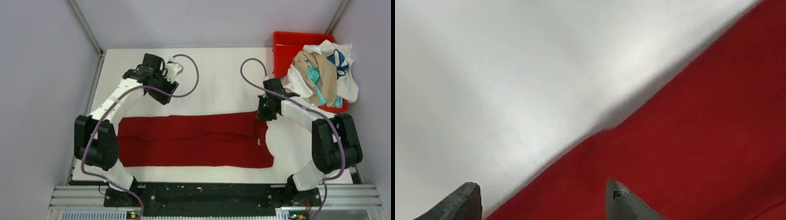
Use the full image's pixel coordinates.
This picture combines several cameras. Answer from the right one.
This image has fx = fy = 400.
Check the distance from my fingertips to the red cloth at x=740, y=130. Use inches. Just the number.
6.2
